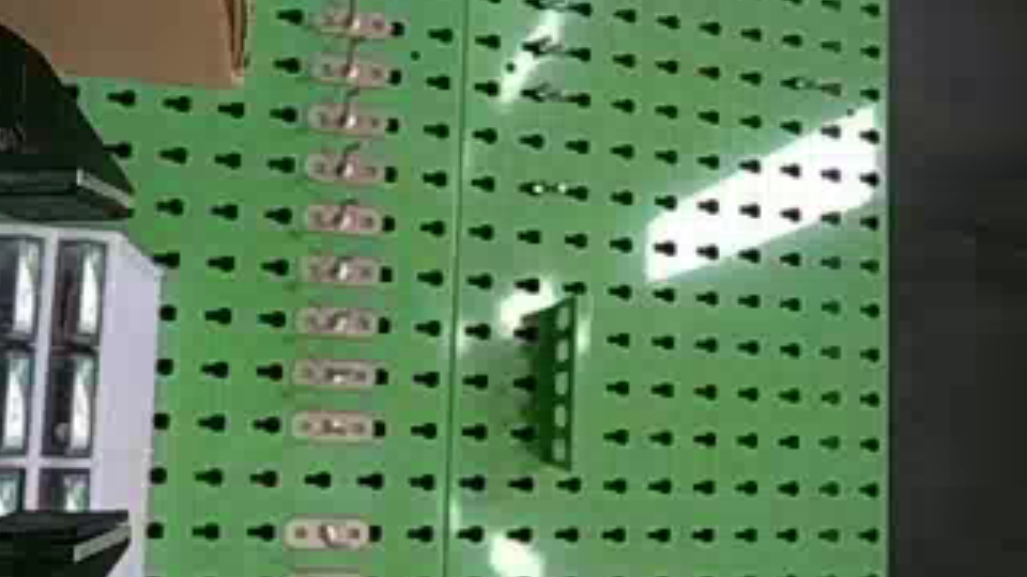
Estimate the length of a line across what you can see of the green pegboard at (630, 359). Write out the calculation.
Real size ≈ 85.1 cm
Opposite edges: (165, 359), (884, 359)
Size in the image = 884 - 165 = 719 px
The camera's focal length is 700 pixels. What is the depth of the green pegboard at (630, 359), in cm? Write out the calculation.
Distance = focal length * real size / size in the image = 700 * 85.1 / 719 = 82.9 cm
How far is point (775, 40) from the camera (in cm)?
85.5
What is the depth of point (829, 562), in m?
0.83
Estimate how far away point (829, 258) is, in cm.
85.0
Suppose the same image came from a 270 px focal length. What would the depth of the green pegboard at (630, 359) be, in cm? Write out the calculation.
Distance = focal length * real size / size in the image = 270 * 85.1 / 719 = 32.0 cm
